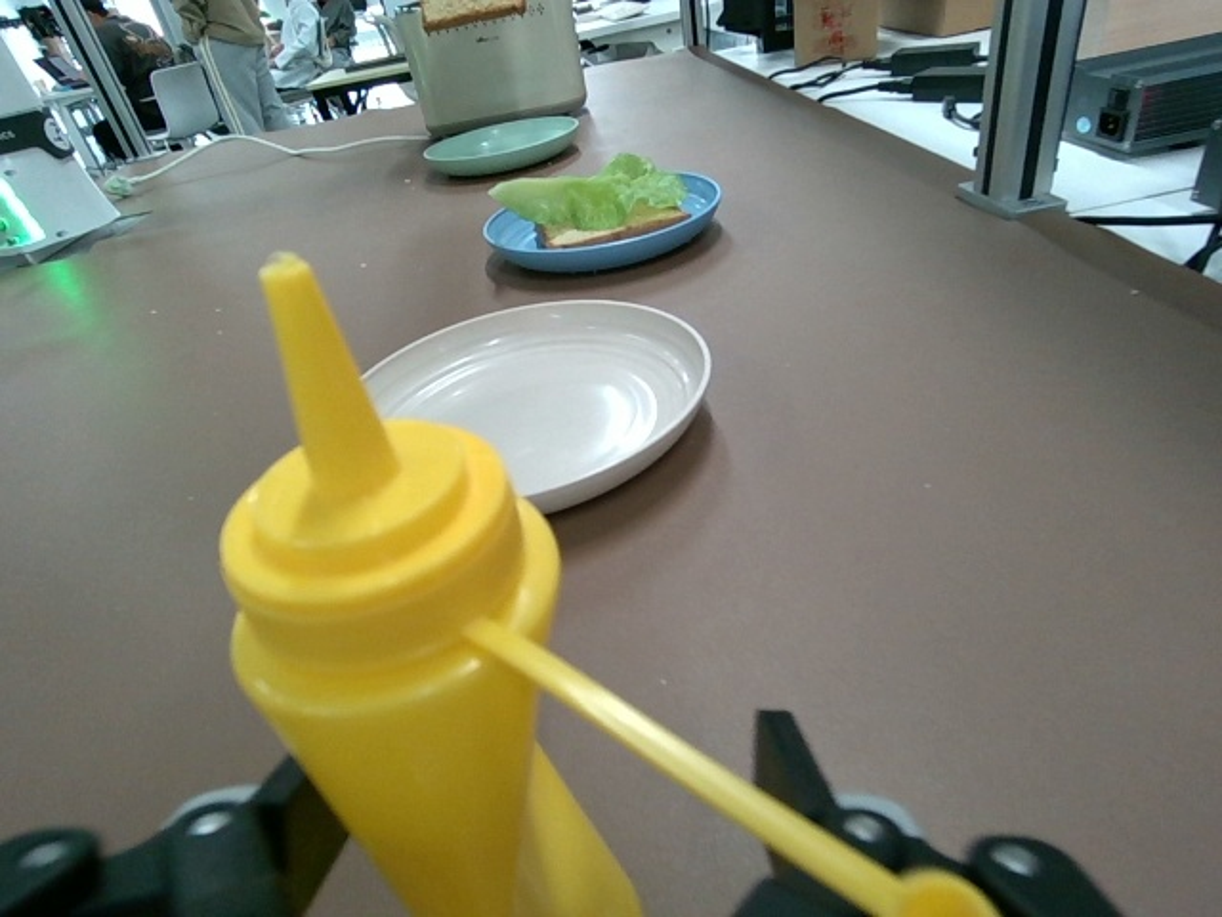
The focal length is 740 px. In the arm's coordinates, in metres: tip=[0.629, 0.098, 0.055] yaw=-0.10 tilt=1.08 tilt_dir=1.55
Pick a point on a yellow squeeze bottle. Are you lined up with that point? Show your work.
Yellow squeeze bottle: pixel (411, 671)
Where the gripper would land if lowered vertically: (604, 838)
Offset right in the image ≈ -0.004 m
Offset up in the image ≈ -0.039 m, ignoring height (the point only appears above the landing spot because of the viewpoint)
Image right, in the arm's axes = (cos(yaw), sin(yaw)) = (cos(-0.10), sin(-0.10)) = (0.995, -0.100)
Image up, in the arm's axes = (-sin(yaw), cos(yaw)) = (0.100, 0.995)
Move = offset right × image right + offset up × image up = -0.004 × (0.995, -0.100) + (-0.039) × (0.100, 0.995) = (-0.008, -0.038) m
New position = tip + move = (0.629, 0.098) + (-0.008, -0.038) = (0.621, 0.060) m
Distance to move = √((-0.008)² + (-0.038)²) = 0.039 m
Lined up (within 0.02 m)? 0.039 ≥ 0.02, so no
